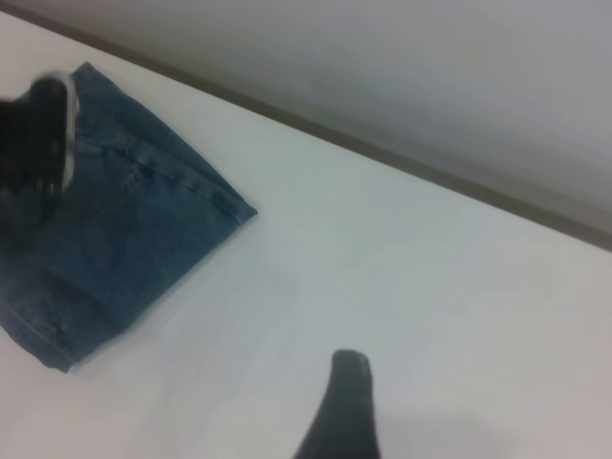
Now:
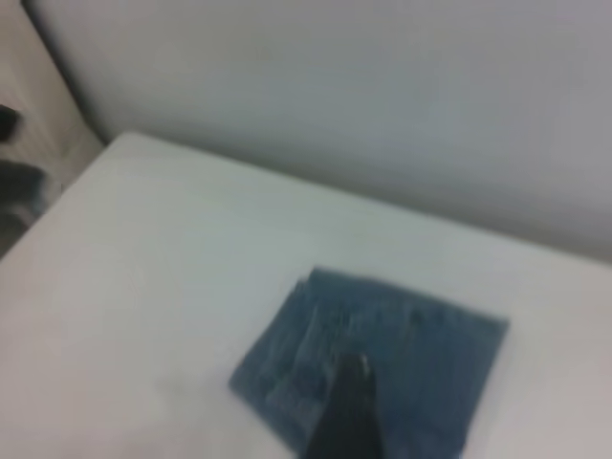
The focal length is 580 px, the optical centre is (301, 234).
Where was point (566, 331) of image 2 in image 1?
[391, 280]
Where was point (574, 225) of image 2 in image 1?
[415, 136]
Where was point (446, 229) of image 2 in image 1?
[264, 140]
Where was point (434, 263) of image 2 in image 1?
[246, 188]
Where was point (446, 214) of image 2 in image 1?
[272, 109]
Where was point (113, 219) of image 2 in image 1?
out of view
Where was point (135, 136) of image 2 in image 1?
out of view
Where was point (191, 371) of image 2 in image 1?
out of view
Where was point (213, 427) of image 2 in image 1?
out of view
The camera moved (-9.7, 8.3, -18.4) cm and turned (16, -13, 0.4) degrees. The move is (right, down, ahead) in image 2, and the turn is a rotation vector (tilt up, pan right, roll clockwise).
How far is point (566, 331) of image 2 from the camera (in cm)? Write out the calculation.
In image 1: (391, 280)
Lens distortion: small
With the camera's turn undone = (391, 280) rotated by (-16, 13, -0.4) degrees = (546, 460)
Parallax in y = 460 - 331 = 129 px
Pixels from centre = 460 - 234 = 226 px
Depth = (focal length * move down - pixels from centre * move ahead) / parallax = (580 * 8.3 - 226 * (-18.4)) / 129 = (4814 - (-4158.4)) / 129 = 8972.4 / 129 = 69.6 cm
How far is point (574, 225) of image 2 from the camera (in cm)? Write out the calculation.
In image 1: (415, 136)
Lens distortion: small
With the camera's turn undone = (415, 136) rotated by (-16, 13, -0.4) degrees = (560, 297)
Parallax in y = 297 - 225 = 72 px
Pixels from centre = 297 - 234 = 63 px
Depth = (focal length * move down - pixels from centre * move ahead) / parallax = (580 * 8.3 - 63 * (-18.4)) / 72 = (4814 - (-1159.2)) / 72 = 5973.2 / 72 = 83.0 cm
